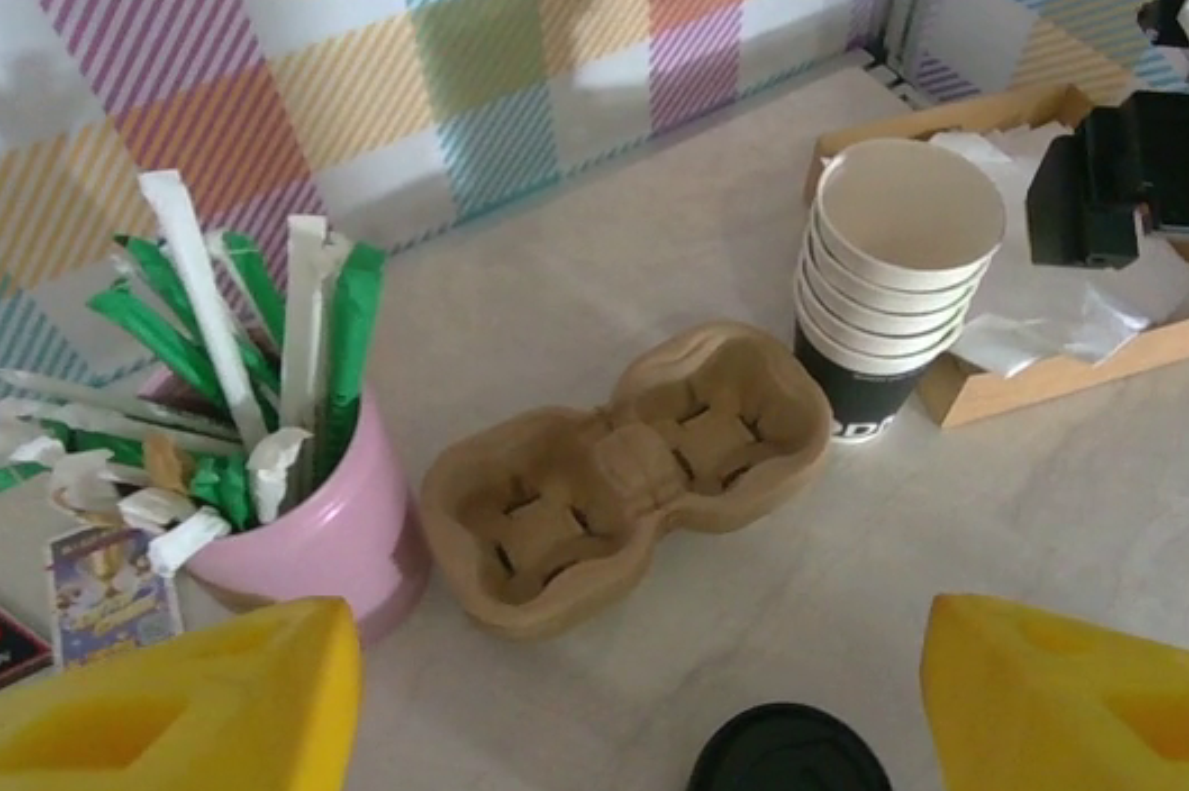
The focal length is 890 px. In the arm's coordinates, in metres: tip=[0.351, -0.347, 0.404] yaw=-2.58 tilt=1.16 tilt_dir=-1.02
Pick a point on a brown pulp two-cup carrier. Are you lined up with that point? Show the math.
Brown pulp two-cup carrier: pixel (625, 488)
Spot straight below the gripper: below the picture
Gap right in the picture ≈ 0.003 m
Gap up in the picture ≈ 0.185 m
Picture right, in the arm's axes = (cos(yaw), sin(yaw)) = (cos(-2.58), sin(-2.58)) = (-0.846, -0.533)
Picture up, in the arm's axes = (-sin(yaw), cos(yaw)) = (0.533, -0.846)
Move = gap right × picture right + gap up × picture up = 0.003 × (-0.846, -0.533) + 0.185 × (0.533, -0.846) = (0.096, -0.158) m
New position = tip + move = (0.351, -0.347) + (0.096, -0.158) = (0.447, -0.505) m
Length of the move = √(0.096² + (-0.158)²) = 0.185 m
Lined up (within 0.02 m)? 0.185 ≥ 0.02, so no
